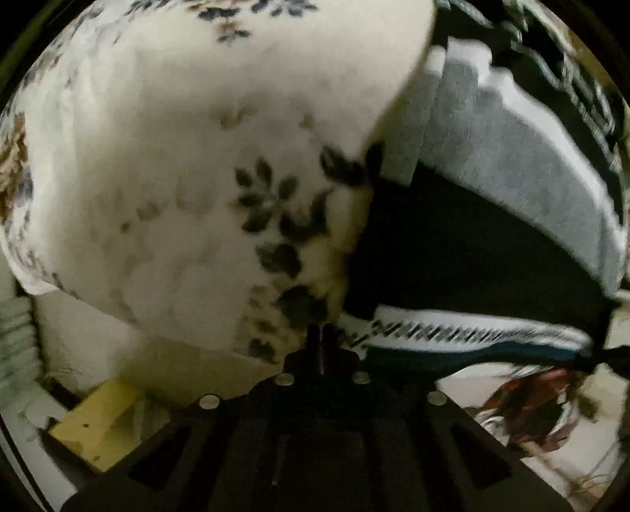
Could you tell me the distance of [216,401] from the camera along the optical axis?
6.4 cm

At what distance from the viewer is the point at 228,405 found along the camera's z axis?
63 mm

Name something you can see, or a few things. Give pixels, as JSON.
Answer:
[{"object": "cream floral cloth", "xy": [189, 189]}]

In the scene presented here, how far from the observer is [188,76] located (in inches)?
2.69
